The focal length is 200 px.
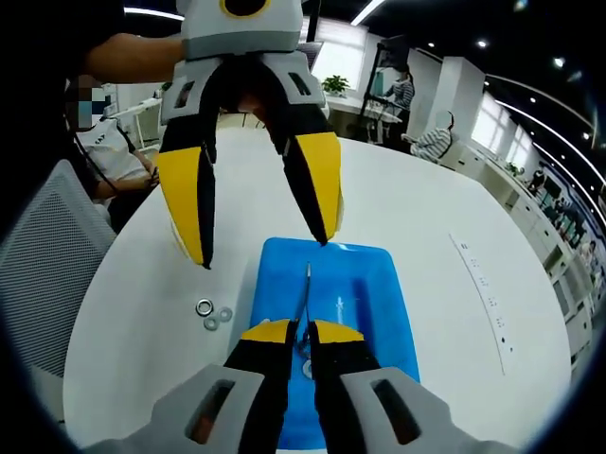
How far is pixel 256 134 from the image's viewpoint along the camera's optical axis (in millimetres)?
548

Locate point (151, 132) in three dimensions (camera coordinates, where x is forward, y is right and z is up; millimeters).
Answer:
(2502, -2735, 1781)

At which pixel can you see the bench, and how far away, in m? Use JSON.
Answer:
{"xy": [454, 189], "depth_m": 0.509}

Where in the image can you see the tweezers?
[308,275]

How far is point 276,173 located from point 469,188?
0.716 metres

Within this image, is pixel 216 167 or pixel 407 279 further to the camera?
pixel 216 167

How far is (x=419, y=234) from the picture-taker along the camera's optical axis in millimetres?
303

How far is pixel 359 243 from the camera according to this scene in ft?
0.874

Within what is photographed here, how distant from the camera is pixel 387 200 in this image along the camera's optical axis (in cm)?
36.6

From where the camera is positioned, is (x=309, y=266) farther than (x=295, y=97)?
Yes

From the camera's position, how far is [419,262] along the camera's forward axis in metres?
0.255

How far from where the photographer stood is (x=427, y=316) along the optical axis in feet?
0.628

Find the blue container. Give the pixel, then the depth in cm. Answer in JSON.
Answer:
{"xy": [373, 285], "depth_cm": 19.3}

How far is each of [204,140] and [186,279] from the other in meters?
0.168

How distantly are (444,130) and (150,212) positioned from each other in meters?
2.090

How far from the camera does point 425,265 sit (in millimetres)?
253

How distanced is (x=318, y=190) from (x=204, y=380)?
8.3cm

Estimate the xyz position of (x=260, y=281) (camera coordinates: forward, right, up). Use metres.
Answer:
(0.150, -0.034, -0.039)

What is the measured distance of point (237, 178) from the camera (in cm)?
34.6

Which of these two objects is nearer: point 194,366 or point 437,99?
point 194,366
